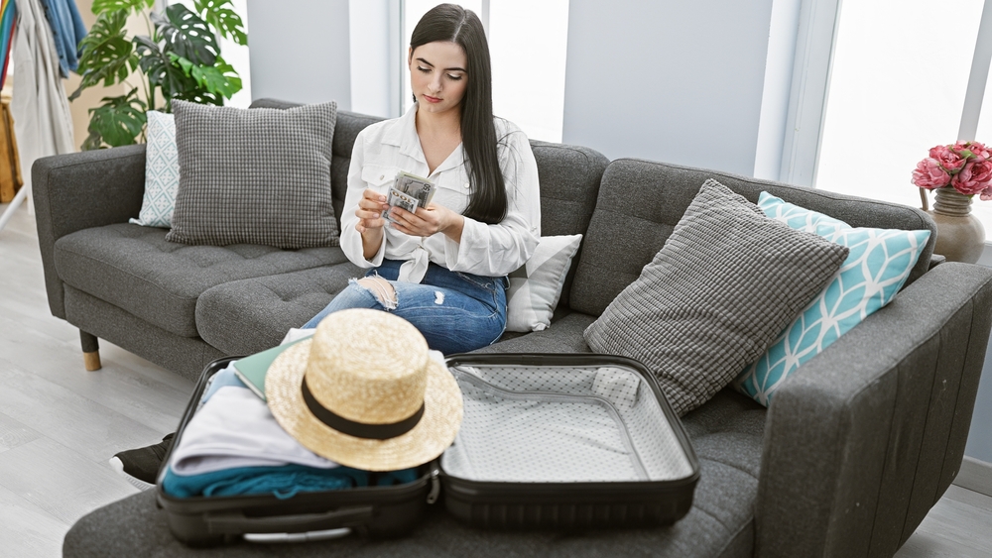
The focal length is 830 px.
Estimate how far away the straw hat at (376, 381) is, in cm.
118.4
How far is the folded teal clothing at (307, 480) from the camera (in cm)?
115.9
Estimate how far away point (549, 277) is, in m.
2.170
